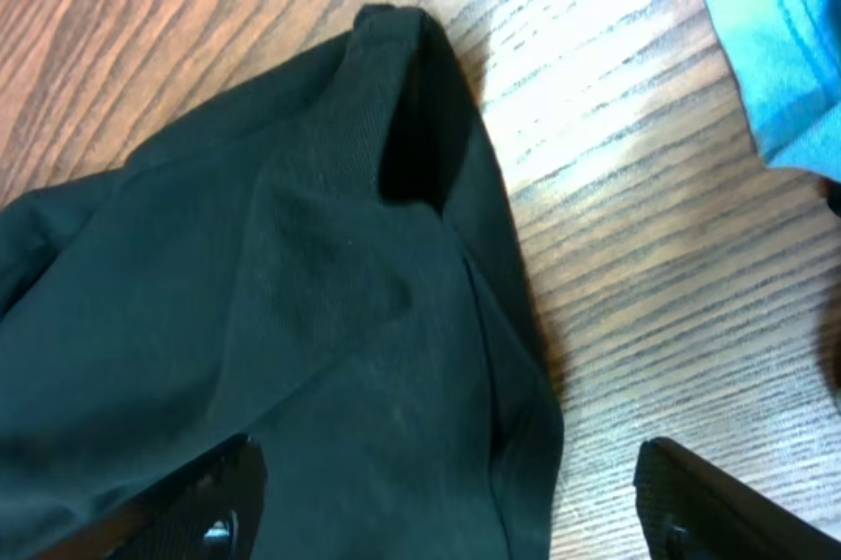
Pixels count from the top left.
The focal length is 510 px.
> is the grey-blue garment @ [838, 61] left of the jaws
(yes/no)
no
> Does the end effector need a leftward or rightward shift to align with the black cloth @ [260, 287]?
left
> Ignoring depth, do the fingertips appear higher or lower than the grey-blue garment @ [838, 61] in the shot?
lower
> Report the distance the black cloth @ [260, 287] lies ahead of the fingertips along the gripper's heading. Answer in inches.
3.2
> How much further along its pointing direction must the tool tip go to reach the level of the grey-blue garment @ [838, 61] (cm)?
5.1
